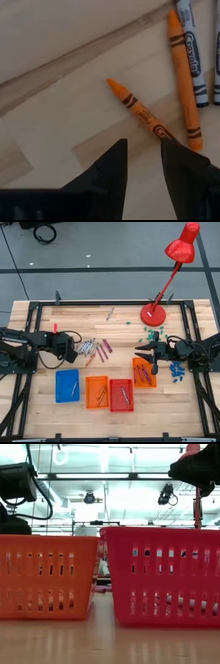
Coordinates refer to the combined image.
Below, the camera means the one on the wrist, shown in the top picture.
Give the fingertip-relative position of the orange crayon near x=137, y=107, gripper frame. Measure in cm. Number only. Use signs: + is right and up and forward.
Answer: (-0.5, 1.3, 2.9)
